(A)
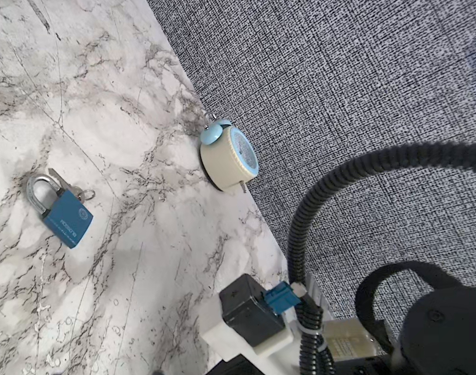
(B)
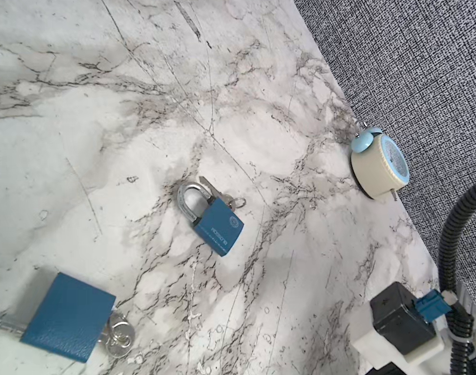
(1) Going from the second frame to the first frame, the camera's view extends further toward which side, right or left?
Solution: Right.
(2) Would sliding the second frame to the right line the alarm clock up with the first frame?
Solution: No.
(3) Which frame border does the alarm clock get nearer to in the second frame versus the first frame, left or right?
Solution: Right.
